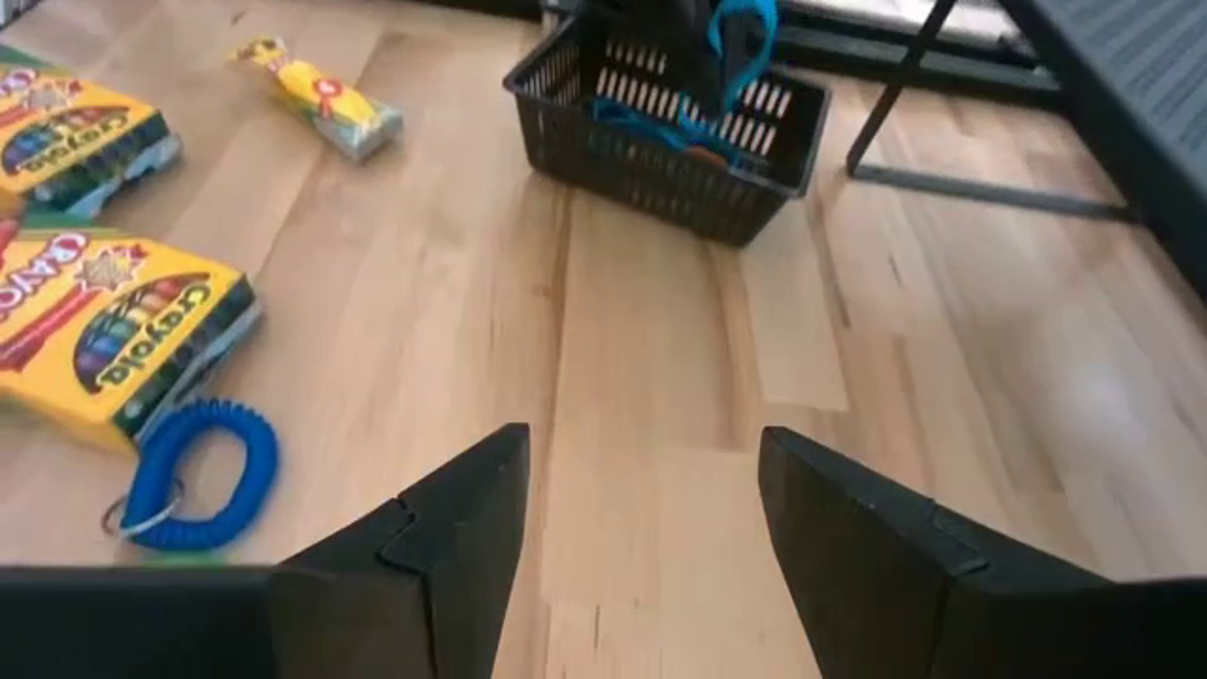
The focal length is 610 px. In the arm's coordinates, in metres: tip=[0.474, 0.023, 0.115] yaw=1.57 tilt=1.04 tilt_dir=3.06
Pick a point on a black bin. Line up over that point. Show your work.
Black bin: at (593, 63)
Going straight down, the gripper lands at: (577, 626)
Gap right in the image ≈ -0.002 m
Gap up in the image ≈ 0.312 m
Image right, in the arm's axes = (cos(yaw), sin(yaw)) = (cos(1.57), sin(1.57)) = (0.001, 1.000)
Image up, in the arm's axes = (-sin(yaw), cos(yaw)) = (-1.000, 0.001)
Move = gap right × image right + gap up × image up = -0.002 × (0.001, 1.000) + 0.312 × (-1.000, 0.001) = (-0.312, -0.002) m
Goal = tip + move = (0.474, 0.023) + (-0.312, -0.002) = (0.162, 0.021) m
Distance to move = √((-0.312)² + (-0.002)²) = 0.312 m
Already lined up (within 0.02 m)? 0.312 ≥ 0.02, so no
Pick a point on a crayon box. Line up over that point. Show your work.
Crayon box: at (127, 314)
Going straight down, the gripper lands at: (577, 626)
Gap right in the image ≈ -0.171 m
Gap up in the image ≈ 0.092 m
Image right, in the arm's axes = (cos(yaw), sin(yaw)) = (cos(1.57), sin(1.57)) = (0.001, 1.000)
Image up, in the arm's axes = (-sin(yaw), cos(yaw)) = (-1.000, 0.001)
Move = gap right × image right + gap up × image up = -0.171 × (0.001, 1.000) + 0.092 × (-1.000, 0.001) = (-0.092, -0.171) m
Goal = tip + move = (0.474, 0.023) + (-0.092, -0.171) = (0.382, -0.148) m
Distance to move = √((-0.092)² + (-0.171)²) = 0.194 m
Already lined up (within 0.02 m)? 0.194 ≥ 0.02, so no
